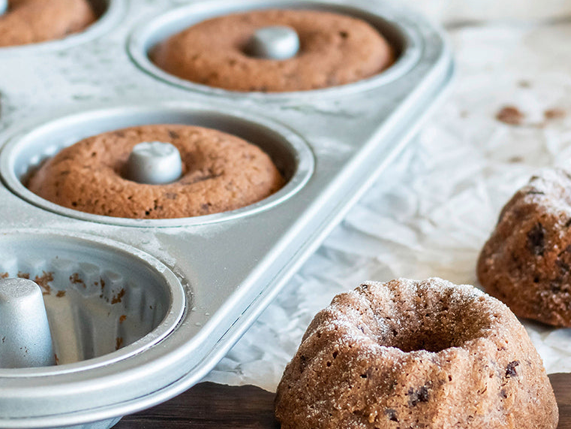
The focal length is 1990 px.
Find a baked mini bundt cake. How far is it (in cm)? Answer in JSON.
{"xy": [416, 382], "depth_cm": 59.8}
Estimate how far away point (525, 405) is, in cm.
61.2
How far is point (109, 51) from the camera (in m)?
0.83
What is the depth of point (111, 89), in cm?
79.1
